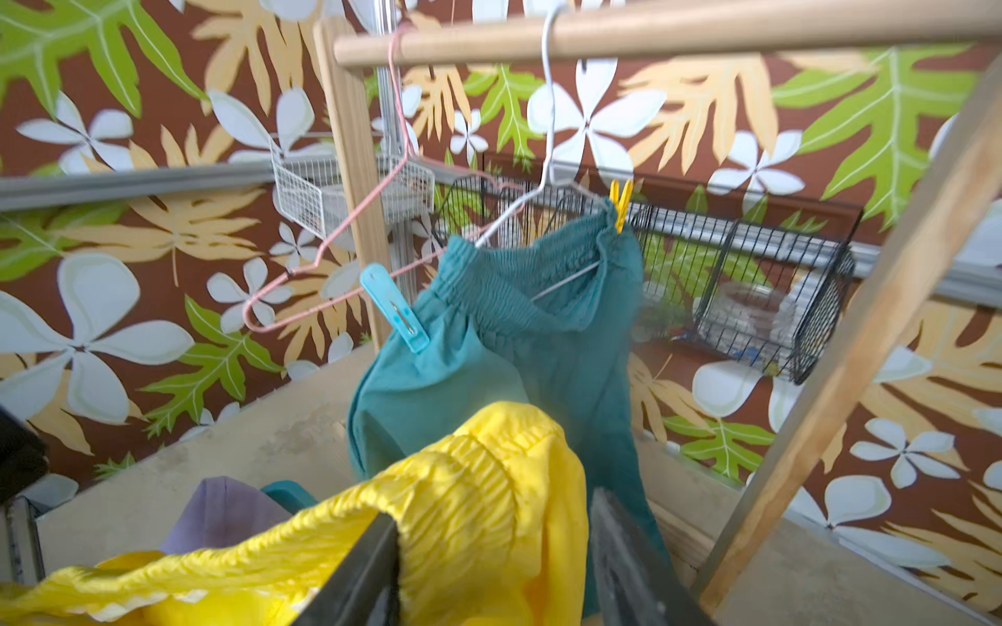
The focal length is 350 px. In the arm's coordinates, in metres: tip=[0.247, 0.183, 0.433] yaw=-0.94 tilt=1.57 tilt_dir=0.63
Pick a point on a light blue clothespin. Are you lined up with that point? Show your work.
Light blue clothespin: at (377, 283)
Where the gripper would land if lowered straight down: (501, 512)
Error right in the image ≈ -0.069 m
Error up in the image ≈ 0.121 m
Image right, in the arm's axes = (cos(yaw), sin(yaw)) = (cos(-0.94), sin(-0.94)) = (0.590, -0.808)
Image up, in the arm's axes = (-sin(yaw), cos(yaw)) = (0.808, 0.590)
Move = error right × image right + error up × image up = -0.069 × (0.590, -0.808) + 0.121 × (0.808, 0.590) = (0.057, 0.127) m
New position = tip + move = (0.247, 0.183) + (0.057, 0.127) = (0.304, 0.310) m
Length of the move = √(0.057² + 0.127²) = 0.139 m
Lined up (within 0.02 m)? 0.139 ≥ 0.02, so no
